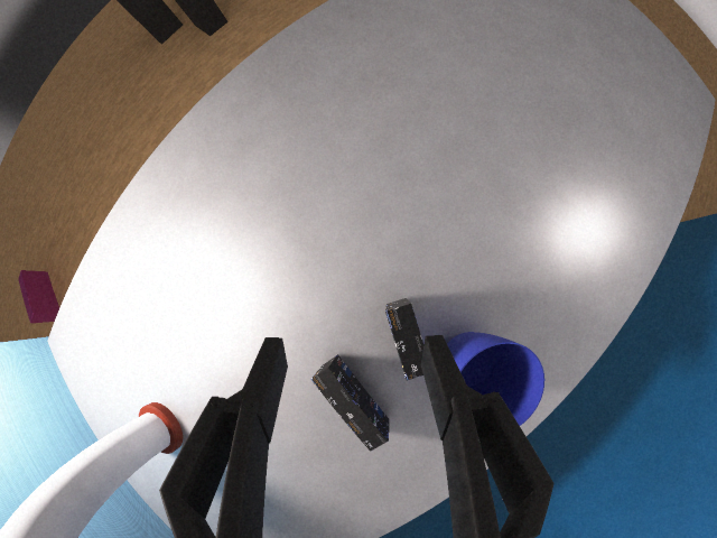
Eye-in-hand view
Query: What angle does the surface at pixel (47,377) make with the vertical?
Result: About 0 degrees.
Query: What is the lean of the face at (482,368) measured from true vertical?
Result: About 90 degrees.
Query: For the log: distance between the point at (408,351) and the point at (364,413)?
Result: About 96 mm.
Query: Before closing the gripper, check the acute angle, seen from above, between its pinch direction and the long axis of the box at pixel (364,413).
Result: About 54 degrees.
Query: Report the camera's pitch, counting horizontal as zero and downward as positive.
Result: About 83 degrees.
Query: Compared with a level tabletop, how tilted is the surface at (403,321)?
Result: About 0 degrees.
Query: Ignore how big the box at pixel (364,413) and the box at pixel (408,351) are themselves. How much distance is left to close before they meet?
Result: About 62 mm.
